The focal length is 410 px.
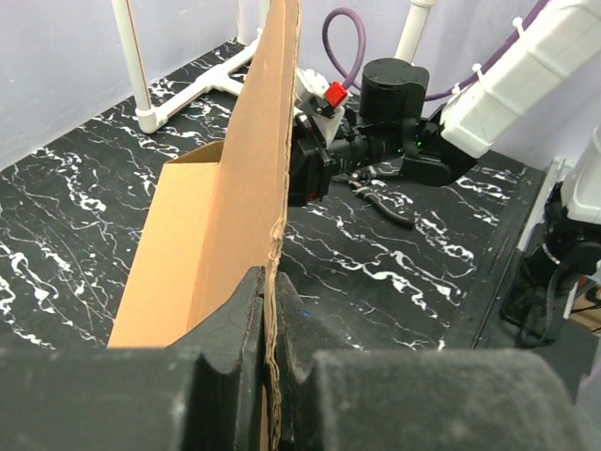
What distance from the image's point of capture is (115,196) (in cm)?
62.0

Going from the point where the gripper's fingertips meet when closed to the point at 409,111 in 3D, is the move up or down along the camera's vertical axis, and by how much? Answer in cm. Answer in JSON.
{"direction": "up", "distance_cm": 14.2}

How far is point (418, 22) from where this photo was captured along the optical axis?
0.55 m

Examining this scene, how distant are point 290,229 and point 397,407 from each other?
57.9 cm

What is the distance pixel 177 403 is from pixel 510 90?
44.5 centimetres

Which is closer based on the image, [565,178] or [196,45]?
[565,178]

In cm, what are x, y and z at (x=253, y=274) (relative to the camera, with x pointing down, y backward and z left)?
(1.6, -13.3, 1.6)

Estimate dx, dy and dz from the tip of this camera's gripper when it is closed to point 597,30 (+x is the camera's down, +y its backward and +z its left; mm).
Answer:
(-176, -193, -251)

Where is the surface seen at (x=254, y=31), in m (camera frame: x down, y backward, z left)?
(-0.452, -0.943, 0.110)

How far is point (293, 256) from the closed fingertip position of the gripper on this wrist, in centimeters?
43.2

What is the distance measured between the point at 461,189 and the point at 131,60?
0.57 metres

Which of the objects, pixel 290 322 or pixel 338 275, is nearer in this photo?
pixel 290 322

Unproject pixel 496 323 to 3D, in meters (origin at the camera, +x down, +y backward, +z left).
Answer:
(0.129, -0.547, -0.256)

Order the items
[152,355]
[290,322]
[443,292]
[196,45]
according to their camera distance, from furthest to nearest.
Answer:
[196,45] > [443,292] > [290,322] > [152,355]

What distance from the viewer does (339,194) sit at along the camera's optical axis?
670 millimetres

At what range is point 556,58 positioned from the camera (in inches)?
14.38

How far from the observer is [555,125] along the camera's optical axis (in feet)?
2.42

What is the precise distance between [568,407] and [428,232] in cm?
62.8

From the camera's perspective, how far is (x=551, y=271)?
1.795 ft

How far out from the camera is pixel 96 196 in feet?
2.02

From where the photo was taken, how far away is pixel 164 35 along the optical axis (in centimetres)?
80.6

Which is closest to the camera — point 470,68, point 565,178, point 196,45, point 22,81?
point 565,178

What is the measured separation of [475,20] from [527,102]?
37.8 cm

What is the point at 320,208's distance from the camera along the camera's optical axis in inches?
25.40

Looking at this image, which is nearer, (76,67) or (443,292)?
(443,292)

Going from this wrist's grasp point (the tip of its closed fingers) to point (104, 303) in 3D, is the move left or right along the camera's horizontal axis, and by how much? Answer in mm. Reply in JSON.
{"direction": "left", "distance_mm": 240}

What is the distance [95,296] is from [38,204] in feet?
0.67
